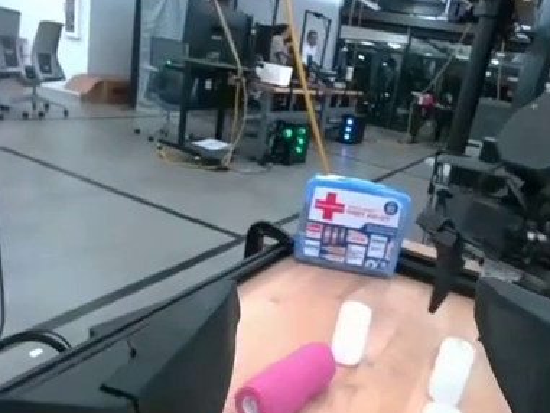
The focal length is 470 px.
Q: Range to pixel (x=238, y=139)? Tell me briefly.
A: About 516cm from the camera.
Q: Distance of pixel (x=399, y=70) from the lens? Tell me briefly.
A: Close to 562cm.
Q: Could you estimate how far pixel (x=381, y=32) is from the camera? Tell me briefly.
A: 561cm, roughly.
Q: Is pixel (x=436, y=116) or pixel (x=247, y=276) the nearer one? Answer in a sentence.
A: It looks like pixel (x=247, y=276) is nearer.
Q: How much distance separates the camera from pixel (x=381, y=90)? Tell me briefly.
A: About 574cm from the camera.
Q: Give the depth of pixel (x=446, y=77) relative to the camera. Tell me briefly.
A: Around 551cm.
